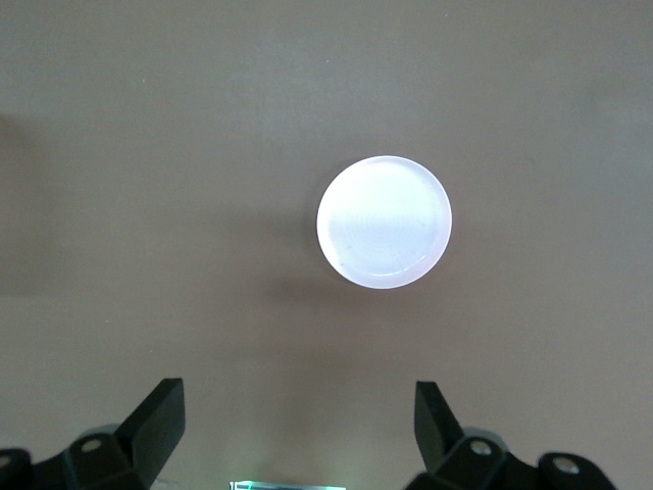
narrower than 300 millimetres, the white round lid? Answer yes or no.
Yes.

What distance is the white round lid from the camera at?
Roughly 553 millimetres.

